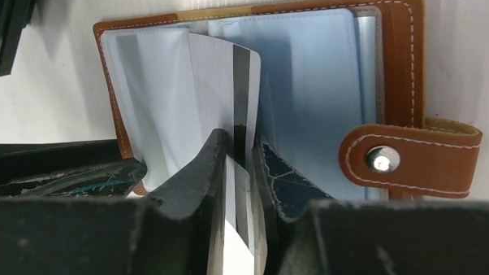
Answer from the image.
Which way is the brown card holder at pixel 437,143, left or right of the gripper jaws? For the brown card holder at pixel 437,143, it's right.
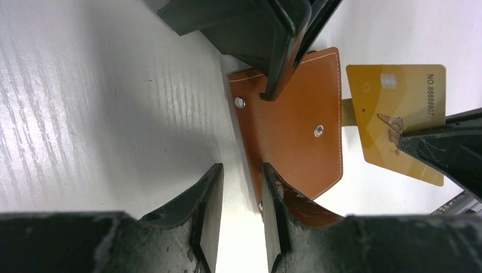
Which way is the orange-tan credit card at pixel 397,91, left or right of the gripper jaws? For the orange-tan credit card at pixel 397,91, it's right.
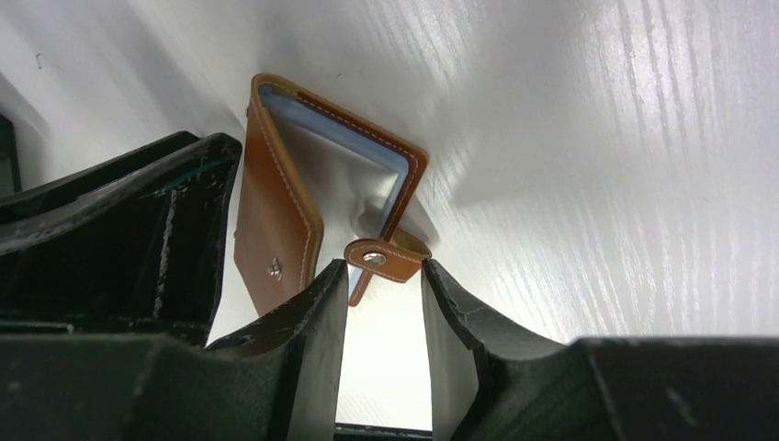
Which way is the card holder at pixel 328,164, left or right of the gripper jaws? For the card holder at pixel 328,164, it's left.
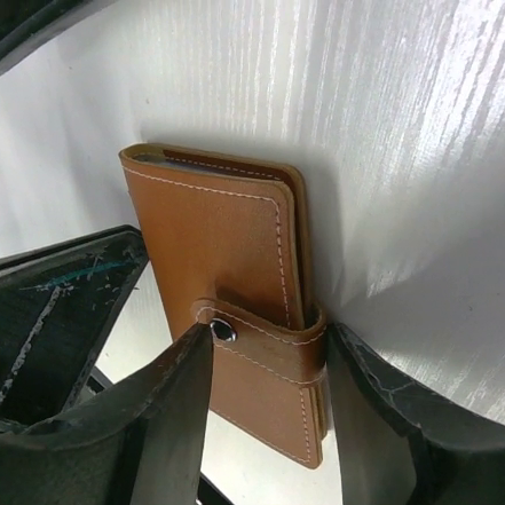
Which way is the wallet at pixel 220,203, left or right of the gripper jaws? For the wallet at pixel 220,203, it's left.
